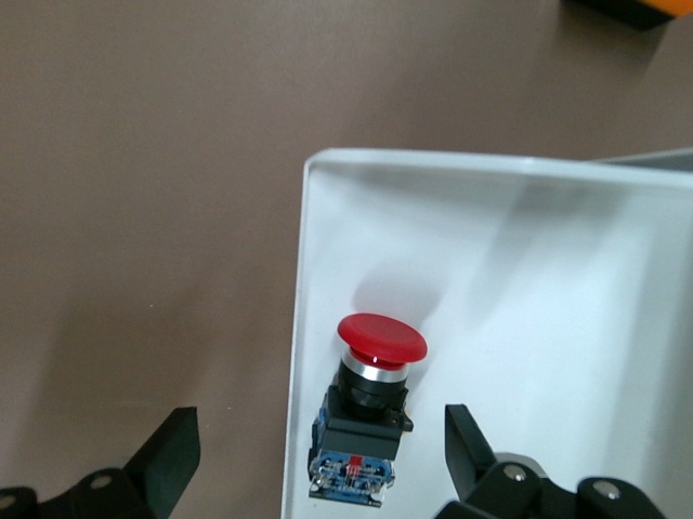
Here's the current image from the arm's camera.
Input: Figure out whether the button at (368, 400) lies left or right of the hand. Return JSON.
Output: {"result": "right"}
